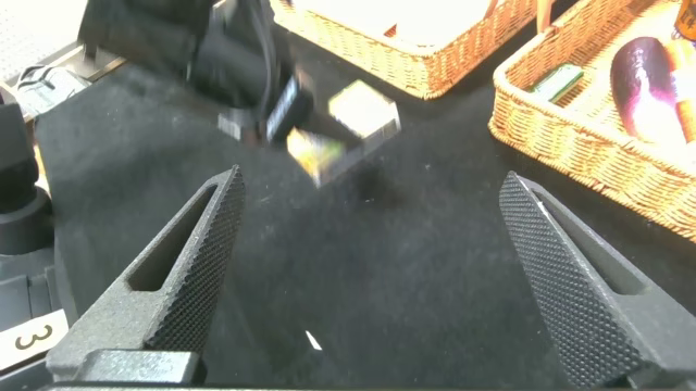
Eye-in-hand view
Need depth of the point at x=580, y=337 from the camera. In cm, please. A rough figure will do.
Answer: 9 centimeters
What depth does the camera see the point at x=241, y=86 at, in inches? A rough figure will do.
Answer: 10 inches
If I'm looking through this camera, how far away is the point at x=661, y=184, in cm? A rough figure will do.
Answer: 26 centimeters
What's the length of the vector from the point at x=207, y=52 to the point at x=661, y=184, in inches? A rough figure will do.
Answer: 13 inches
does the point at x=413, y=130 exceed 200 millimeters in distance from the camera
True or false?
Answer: true
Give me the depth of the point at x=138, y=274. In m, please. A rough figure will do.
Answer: 0.08 meters
